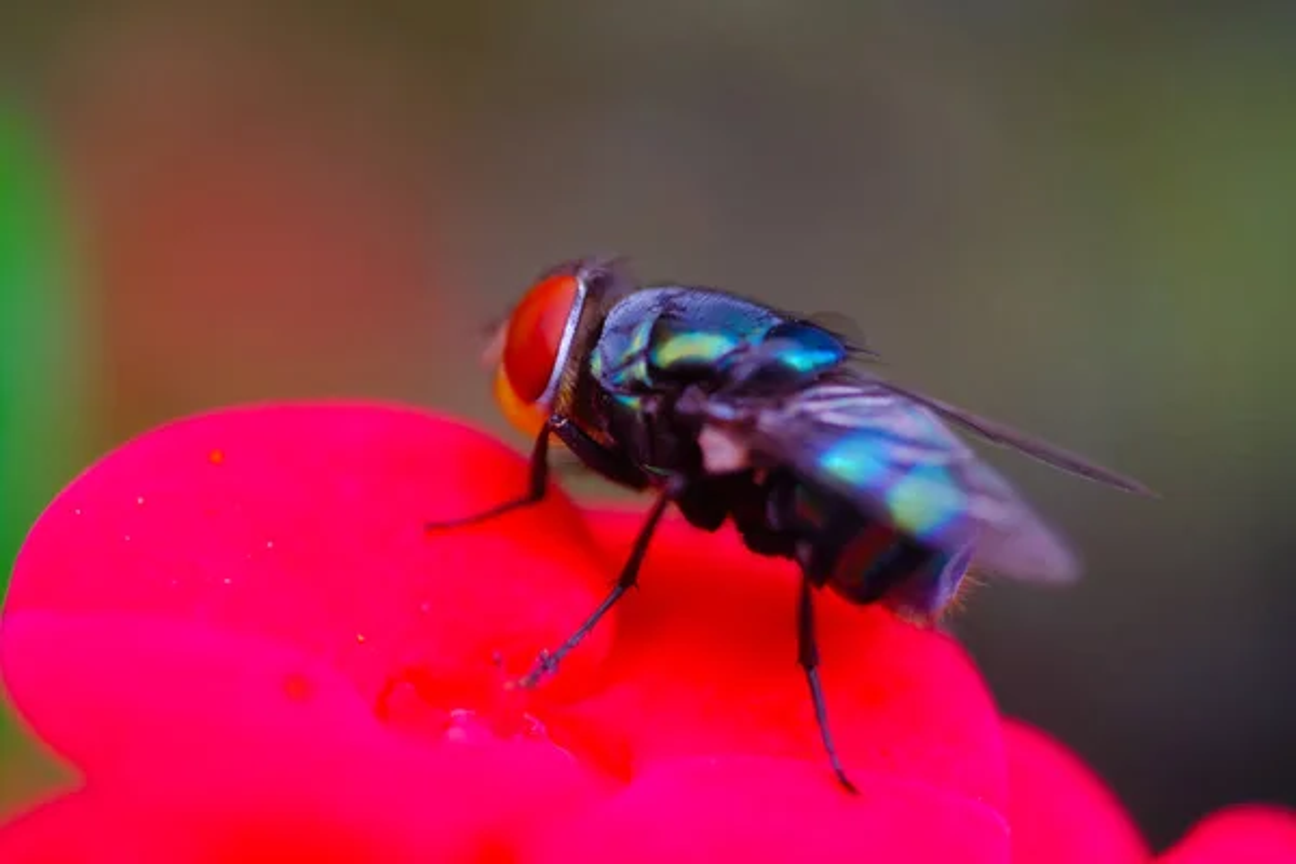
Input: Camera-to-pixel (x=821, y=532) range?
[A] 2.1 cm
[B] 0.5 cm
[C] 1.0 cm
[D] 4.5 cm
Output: D
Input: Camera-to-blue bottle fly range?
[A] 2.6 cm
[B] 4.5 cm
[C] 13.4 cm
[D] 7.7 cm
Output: B
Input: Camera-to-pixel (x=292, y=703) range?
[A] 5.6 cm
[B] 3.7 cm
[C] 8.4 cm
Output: B
